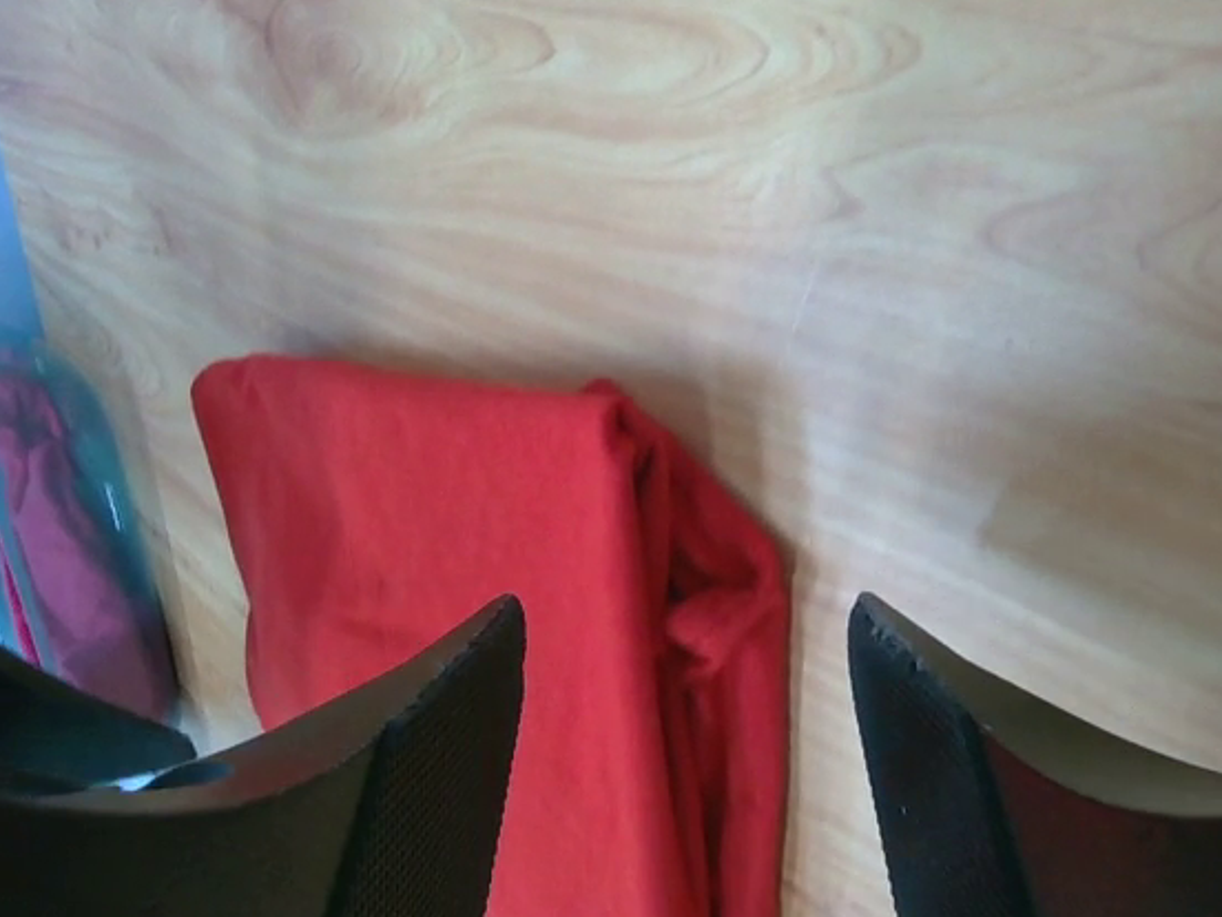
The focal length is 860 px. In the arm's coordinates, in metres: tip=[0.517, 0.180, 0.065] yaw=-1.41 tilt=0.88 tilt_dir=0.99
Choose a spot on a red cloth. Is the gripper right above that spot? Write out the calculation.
Red cloth: pixel (390, 501)
Going straight down, the gripper lands at: (831, 545)
Offset right in the picture ≈ -0.134 m
Offset up in the picture ≈ -0.014 m, ignoring height (the point only appears above the landing spot because of the viewpoint)
Picture right, in the arm's axes = (cos(yaw), sin(yaw)) = (cos(-1.41), sin(-1.41)) = (0.160, -0.987)
Picture up, in the arm's axes = (-sin(yaw), cos(yaw)) = (0.987, 0.160)
Move = offset right × picture right + offset up × picture up = -0.134 × (0.160, -0.987) + (-0.014) × (0.987, 0.160) = (-0.035, 0.130) m
Goal = tip + move = (0.517, 0.180) + (-0.035, 0.130) = (0.482, 0.310) m
Distance to move = √((-0.035)² + 0.130²) = 0.135 m
Lined up (within 0.02 m)? 0.135 ≥ 0.02, so no
